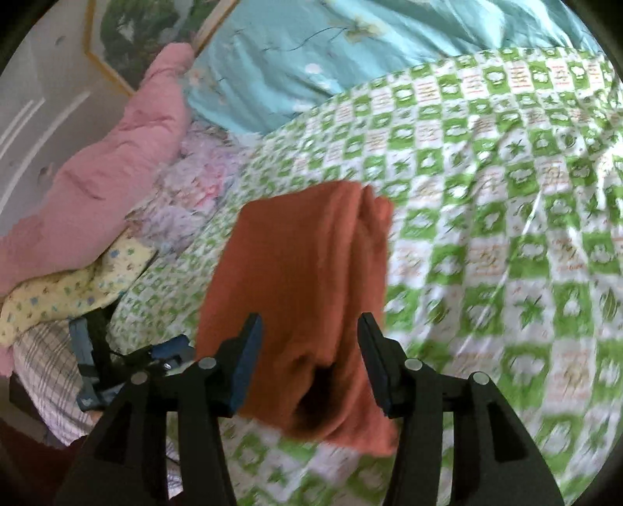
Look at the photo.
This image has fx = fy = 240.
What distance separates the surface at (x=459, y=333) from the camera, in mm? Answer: Roughly 147mm.
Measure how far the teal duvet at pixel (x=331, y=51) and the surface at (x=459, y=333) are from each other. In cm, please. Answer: Roughly 46.8cm.
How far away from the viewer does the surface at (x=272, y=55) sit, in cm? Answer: Roughly 35.4cm.
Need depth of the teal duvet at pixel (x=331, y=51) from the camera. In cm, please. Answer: Roughly 31.5cm.
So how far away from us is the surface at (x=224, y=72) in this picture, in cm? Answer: Roughly 43.2cm.
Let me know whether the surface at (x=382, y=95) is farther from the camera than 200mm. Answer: Yep.
